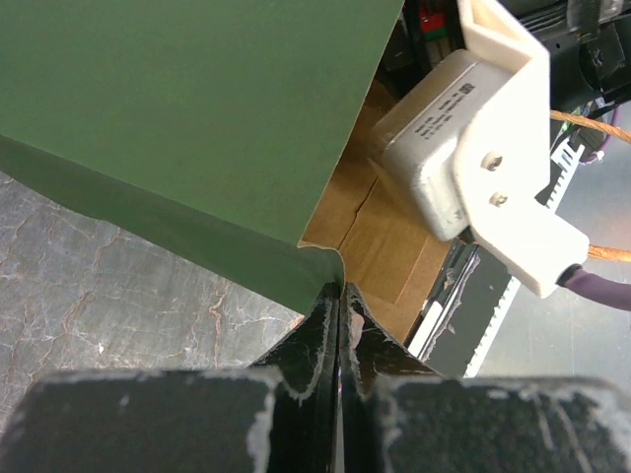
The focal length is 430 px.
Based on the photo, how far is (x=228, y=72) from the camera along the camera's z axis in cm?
13.1

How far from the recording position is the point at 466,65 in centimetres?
11.2

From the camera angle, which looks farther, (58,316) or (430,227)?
(58,316)

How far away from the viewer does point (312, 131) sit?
11.7 centimetres

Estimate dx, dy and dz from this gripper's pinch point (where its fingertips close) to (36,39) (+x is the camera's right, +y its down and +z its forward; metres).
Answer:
(-0.109, -0.090, 0.011)

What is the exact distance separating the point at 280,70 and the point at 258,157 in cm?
2.8

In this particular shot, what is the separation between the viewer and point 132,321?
1.051 ft

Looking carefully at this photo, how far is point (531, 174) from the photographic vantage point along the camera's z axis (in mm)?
121

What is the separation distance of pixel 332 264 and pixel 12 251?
0.275 m

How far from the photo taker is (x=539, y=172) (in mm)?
122

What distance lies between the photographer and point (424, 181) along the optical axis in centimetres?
10.7

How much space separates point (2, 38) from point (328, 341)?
16.8 centimetres

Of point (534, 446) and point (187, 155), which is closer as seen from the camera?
point (534, 446)

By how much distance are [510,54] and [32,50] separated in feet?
0.529

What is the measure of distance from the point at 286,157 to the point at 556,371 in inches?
17.93

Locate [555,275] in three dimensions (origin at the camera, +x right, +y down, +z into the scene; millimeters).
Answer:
(67, 11, 115)

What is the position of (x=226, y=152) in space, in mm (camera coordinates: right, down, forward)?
(-25, -24, 123)

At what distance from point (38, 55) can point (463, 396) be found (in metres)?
0.183

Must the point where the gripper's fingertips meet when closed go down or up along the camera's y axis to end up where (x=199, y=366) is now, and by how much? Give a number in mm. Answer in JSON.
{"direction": "down", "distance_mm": 80}

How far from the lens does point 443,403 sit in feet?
0.103

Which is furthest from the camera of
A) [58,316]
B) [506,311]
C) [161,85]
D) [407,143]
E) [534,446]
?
[506,311]

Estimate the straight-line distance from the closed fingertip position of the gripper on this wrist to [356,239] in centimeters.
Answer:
5.9

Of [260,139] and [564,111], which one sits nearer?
[260,139]

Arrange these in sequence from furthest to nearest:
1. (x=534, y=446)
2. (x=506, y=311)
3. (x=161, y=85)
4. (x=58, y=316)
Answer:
(x=506, y=311) > (x=58, y=316) > (x=161, y=85) > (x=534, y=446)

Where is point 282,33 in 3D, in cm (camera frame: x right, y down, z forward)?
(-1.0, -6.1, 12.9)

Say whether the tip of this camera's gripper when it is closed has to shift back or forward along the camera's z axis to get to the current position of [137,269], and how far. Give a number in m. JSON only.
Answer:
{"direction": "forward", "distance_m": 0.175}

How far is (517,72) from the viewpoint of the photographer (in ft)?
0.332
